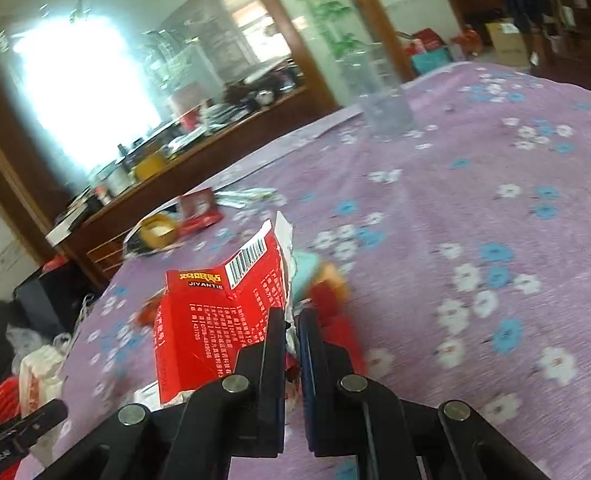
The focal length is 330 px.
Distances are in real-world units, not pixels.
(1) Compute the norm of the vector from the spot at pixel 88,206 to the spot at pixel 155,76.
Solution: 545 mm
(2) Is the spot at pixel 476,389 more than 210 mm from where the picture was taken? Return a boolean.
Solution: false
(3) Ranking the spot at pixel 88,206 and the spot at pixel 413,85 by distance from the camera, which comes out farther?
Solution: the spot at pixel 88,206
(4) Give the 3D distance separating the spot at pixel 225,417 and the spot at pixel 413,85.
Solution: 728 mm
